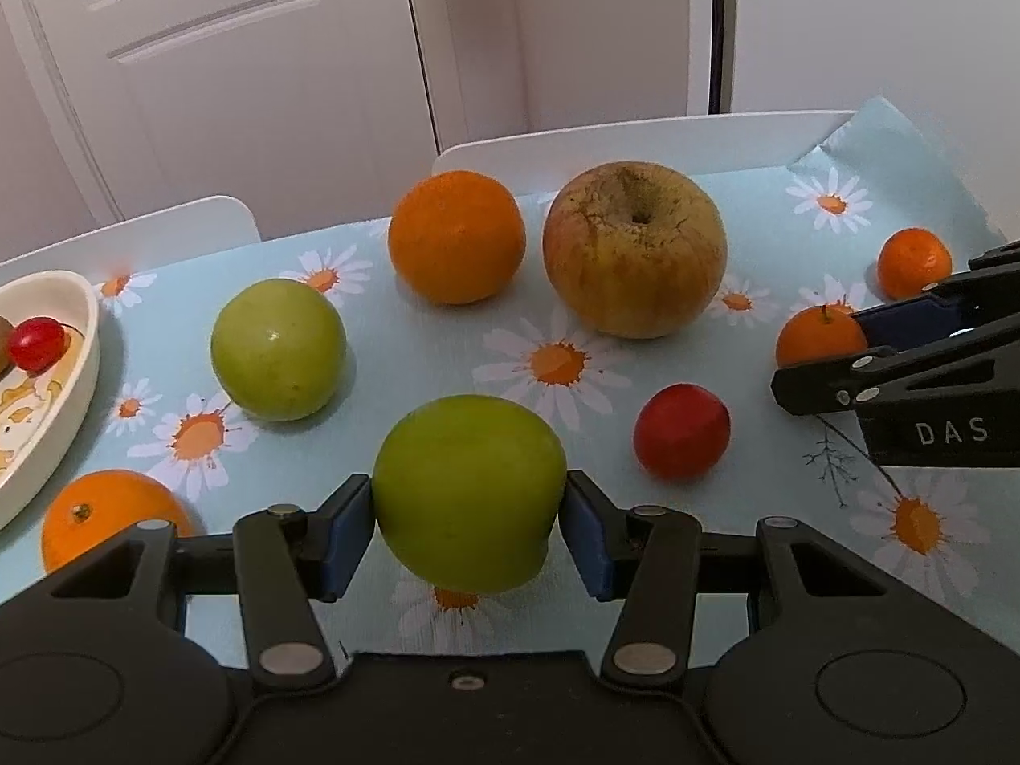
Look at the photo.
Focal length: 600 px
How wide should I open the fingers to get around the green apple @ (469, 474), in cm?
=> 4.4 centimetres.
Is it the green apple @ (469, 474) or the red cherry tomato @ (683, 423) that's closer to the camera?
=> The green apple.
